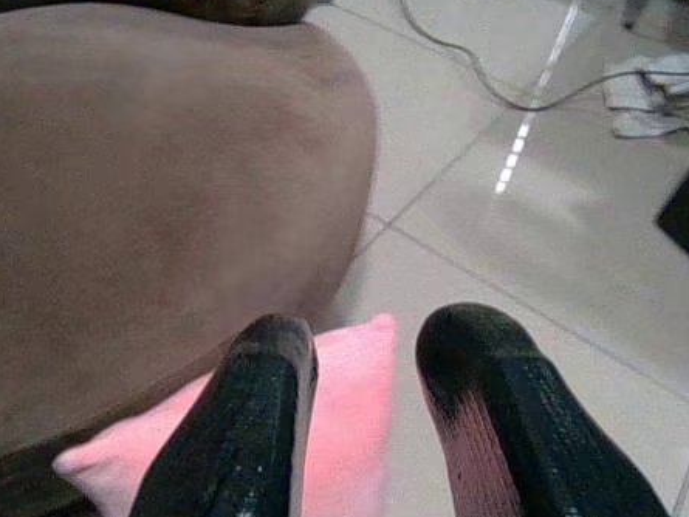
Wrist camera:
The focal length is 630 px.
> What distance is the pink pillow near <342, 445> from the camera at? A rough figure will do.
507 millimetres
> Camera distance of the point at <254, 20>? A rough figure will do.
770 millimetres
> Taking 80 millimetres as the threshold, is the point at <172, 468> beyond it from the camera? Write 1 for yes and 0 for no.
0
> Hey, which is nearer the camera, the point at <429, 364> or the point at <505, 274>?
the point at <429, 364>
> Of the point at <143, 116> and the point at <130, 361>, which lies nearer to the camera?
the point at <130, 361>
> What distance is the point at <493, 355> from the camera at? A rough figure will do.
79 millimetres
